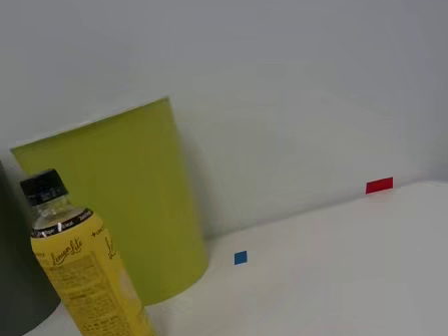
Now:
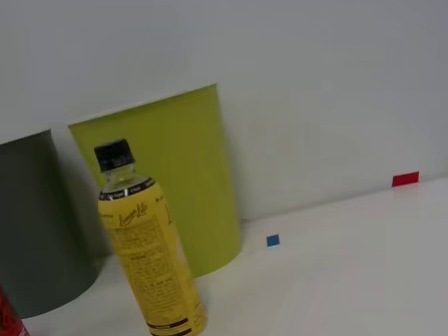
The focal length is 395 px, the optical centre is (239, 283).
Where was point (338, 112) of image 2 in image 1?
[305, 119]
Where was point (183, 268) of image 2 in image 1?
[131, 303]
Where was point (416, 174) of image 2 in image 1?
[390, 179]
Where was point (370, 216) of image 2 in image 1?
[342, 227]
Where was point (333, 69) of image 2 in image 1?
[296, 74]
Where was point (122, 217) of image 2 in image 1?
[55, 255]
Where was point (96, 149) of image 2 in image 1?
[24, 183]
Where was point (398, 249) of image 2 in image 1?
[368, 266]
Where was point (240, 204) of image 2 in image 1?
[208, 217]
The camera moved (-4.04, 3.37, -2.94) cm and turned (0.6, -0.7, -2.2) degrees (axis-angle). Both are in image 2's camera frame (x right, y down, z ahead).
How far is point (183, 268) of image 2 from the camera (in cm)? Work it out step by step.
In image 1: (131, 303)
Lens distortion: small
Corrected for the turn = (131, 303) rotated by (-0.6, 0.7, 2.2) degrees = (135, 303)
Disparity in x = 135 - 183 = -48 px
Pixels from centre = 135 - 239 = -104 px
Depth = (focal length * move right - pixels from centre * move ahead) / disparity = (395 * (-4.04) - (-104) * (-2.94)) / (-48) = (-1595.8 - 305.76) / (-48) = -1901.56 / (-48) = 39.6 cm
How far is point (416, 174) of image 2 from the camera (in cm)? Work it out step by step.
In image 1: (390, 179)
Lens distortion: small
Corrected for the turn = (390, 179) rotated by (-0.6, 0.7, 2.2) degrees = (399, 189)
Disparity in x = 399 - 416 = -17 px
Pixels from centre = 399 - 239 = 160 px
Depth = (focal length * move right - pixels from centre * move ahead) / disparity = (395 * (-4.04) - 160 * (-2.94)) / (-17) = (-1595.8 - (-470.4)) / (-17) = -1125.4 / (-17) = 66.2 cm
